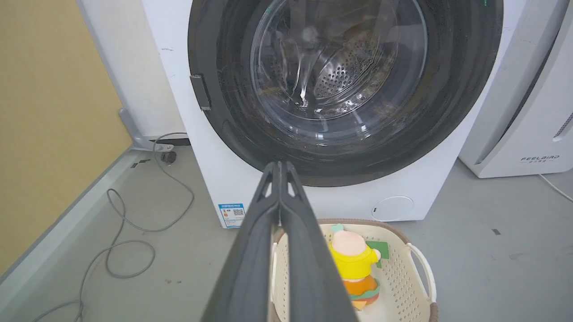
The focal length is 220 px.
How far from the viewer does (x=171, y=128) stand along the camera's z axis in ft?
3.490

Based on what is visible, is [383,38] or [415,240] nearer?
[383,38]

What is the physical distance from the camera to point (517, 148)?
67.2 cm

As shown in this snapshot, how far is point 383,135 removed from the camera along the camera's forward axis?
43.2 centimetres

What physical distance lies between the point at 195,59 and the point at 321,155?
0.288m

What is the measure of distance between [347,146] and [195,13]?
0.349 meters

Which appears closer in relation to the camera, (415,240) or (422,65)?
(422,65)

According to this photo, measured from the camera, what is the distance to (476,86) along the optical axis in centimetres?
34.5

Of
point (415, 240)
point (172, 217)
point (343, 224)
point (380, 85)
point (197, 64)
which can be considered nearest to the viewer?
point (197, 64)

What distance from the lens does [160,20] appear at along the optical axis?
336 mm

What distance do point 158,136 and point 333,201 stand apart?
0.938 m

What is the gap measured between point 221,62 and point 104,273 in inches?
27.34

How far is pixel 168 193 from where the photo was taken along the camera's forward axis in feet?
2.808

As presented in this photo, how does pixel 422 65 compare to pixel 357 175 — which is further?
pixel 357 175

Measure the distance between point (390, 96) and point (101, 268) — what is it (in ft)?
2.931

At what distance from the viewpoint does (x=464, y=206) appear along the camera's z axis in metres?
0.695

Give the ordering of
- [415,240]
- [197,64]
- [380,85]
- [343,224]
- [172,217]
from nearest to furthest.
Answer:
1. [197,64]
2. [380,85]
3. [343,224]
4. [415,240]
5. [172,217]

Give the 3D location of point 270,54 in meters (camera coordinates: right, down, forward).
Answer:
(-0.023, -0.182, 0.393)

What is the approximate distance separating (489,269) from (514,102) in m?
0.490

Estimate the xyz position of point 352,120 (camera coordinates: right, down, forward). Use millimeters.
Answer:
(147, -74, 467)

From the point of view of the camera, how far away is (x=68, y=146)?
725 millimetres

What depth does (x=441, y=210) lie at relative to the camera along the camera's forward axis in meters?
0.693

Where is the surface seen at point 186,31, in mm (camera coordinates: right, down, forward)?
(-154, -198, 345)
